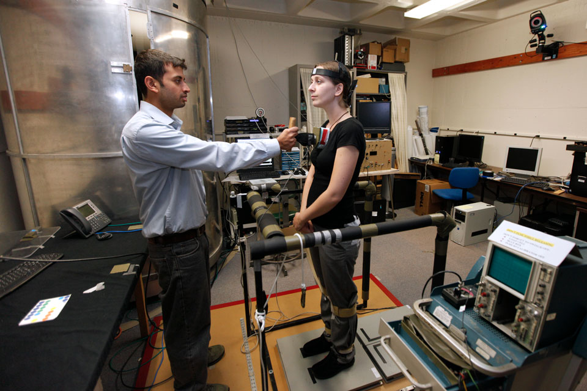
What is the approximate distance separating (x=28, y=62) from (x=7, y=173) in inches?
44.6

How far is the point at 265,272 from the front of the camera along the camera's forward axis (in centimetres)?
293

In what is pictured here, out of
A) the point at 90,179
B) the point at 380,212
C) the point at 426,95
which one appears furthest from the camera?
the point at 426,95

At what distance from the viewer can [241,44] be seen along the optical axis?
4.07 m

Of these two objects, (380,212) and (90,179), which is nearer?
(90,179)

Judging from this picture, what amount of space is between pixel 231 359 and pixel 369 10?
4395mm

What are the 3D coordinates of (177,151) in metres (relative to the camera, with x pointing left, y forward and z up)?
(0.49, 1.20, 0.19)

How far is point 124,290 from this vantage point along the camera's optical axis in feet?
4.07

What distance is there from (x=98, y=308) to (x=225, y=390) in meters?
0.90

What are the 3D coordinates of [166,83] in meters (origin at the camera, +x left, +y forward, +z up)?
(0.58, 1.30, 0.51)

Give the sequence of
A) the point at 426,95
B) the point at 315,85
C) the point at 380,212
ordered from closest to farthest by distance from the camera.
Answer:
the point at 315,85, the point at 380,212, the point at 426,95

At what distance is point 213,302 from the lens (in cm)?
250

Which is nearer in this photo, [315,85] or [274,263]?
[315,85]

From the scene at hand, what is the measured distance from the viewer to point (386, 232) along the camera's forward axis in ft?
3.81

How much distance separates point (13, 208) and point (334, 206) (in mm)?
2887

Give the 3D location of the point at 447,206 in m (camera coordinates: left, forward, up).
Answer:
(-2.39, 4.40, -0.18)

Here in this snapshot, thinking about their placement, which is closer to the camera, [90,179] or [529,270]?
[529,270]

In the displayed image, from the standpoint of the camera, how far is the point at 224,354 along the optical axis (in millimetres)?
1885

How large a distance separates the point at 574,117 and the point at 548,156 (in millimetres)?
532

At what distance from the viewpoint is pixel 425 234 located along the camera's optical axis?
152 inches

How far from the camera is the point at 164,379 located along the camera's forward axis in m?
1.73

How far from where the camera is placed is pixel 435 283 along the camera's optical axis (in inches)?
54.4

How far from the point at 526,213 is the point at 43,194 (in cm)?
546
